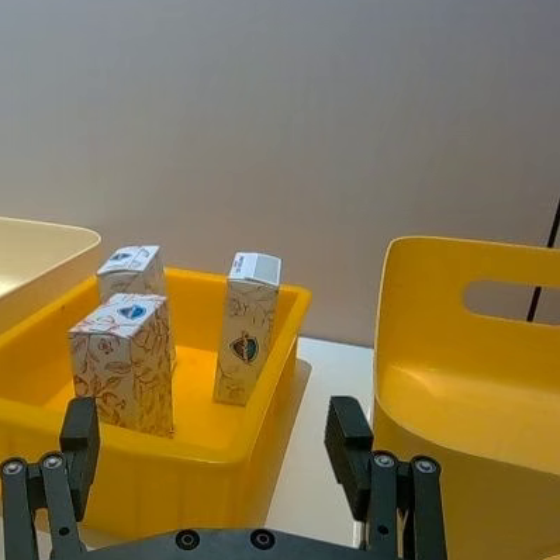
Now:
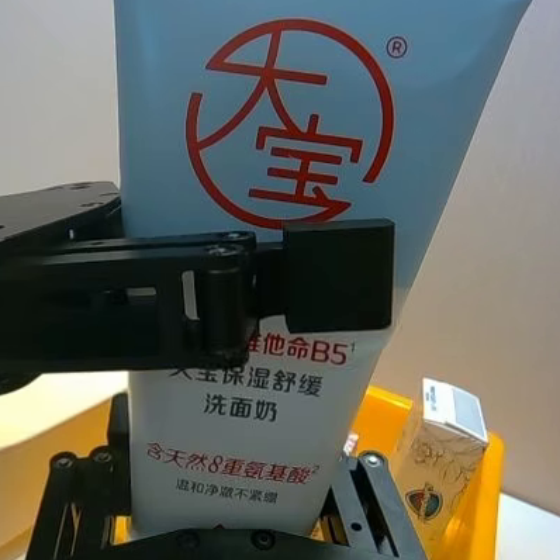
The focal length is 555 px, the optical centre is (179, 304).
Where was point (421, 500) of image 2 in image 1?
[242, 346]
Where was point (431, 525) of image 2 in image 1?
[253, 365]
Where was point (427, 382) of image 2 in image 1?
[238, 254]
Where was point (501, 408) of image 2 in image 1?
[320, 272]
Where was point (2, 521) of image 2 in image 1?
out of view
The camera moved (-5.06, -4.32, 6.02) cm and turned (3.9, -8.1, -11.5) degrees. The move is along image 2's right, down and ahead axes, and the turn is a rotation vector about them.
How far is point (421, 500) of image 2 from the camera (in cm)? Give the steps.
Same point in image 1: (242, 346)
Lens distortion: small
Without the rotation = (242, 346) rotated by (-3.9, 8.1, 11.5) degrees = (310, 406)
Shift in x = 310 - 421 = -111 px
Pixels from centre = 310 - 179 = 131 px
Depth = (focal length * move right - pixels from centre * move ahead) / shift = (555 * (-5.06) - 131 * 6.02) / (-111) = (-2808.3 - 788.62) / (-111) = -3596.92 / (-111) = 32.4 cm
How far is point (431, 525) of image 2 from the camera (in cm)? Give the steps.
Same point in image 1: (253, 365)
Lens distortion: small
Without the rotation = (253, 365) rotated by (-3.9, 8.1, 11.5) degrees = (317, 428)
Shift in x = 317 - 431 = -114 px
Pixels from centre = 317 - 179 = 138 px
Depth = (focal length * move right - pixels from centre * move ahead) / shift = (555 * (-5.06) - 138 * 6.02) / (-114) = (-2808.3 - 830.76) / (-114) = -3639.06 / (-114) = 31.9 cm
